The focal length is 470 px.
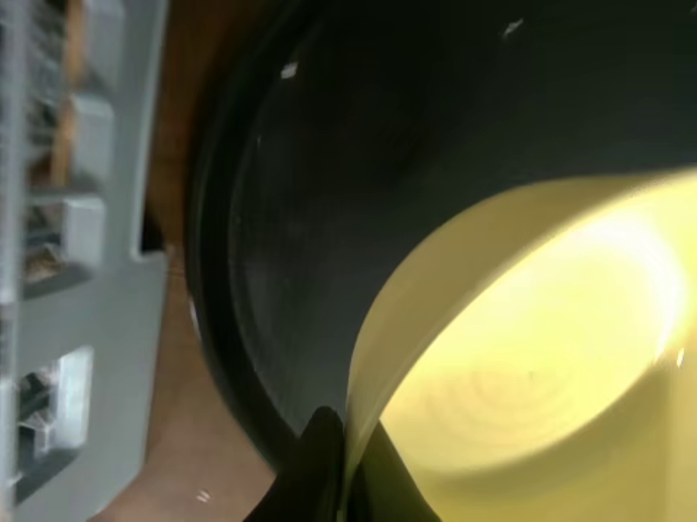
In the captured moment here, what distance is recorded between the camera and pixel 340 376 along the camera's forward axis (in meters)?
0.27

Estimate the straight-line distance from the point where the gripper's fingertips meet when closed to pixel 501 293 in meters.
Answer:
0.05

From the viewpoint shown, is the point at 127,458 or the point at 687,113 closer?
the point at 687,113

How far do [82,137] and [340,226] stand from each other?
0.413 ft

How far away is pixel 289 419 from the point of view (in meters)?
0.28

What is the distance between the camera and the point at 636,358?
0.428 ft

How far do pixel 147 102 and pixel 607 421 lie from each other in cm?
22.2

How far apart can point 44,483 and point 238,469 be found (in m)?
0.11

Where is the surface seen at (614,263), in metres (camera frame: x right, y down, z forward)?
(0.068, 0.001, 0.121)

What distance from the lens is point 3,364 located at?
17.7cm

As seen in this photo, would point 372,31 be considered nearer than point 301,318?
Yes

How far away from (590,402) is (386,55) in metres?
0.18

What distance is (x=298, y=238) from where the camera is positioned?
0.840 ft

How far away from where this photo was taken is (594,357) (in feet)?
0.42

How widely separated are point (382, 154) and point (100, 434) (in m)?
0.21

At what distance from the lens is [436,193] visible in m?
0.24

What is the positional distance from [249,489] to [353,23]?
0.27 metres

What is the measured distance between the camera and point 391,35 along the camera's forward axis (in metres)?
0.23

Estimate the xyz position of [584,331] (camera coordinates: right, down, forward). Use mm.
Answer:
(63, 19, 126)

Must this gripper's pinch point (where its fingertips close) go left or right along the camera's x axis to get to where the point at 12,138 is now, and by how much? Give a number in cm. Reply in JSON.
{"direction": "left", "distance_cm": 11.4}

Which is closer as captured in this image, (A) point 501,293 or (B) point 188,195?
(A) point 501,293

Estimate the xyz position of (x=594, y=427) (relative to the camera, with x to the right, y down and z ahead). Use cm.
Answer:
(7.0, 4.7, 13.5)

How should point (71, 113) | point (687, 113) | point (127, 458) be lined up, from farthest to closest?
point (127, 458)
point (687, 113)
point (71, 113)

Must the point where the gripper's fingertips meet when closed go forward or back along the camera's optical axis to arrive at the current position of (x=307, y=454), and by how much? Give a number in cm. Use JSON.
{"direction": "back", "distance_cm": 2.3}

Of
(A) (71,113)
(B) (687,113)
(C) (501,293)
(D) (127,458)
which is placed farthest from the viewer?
(D) (127,458)

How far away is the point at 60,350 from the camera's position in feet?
0.66

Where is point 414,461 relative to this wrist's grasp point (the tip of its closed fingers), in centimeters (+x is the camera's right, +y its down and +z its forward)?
(2.0, 2.1, 3.5)
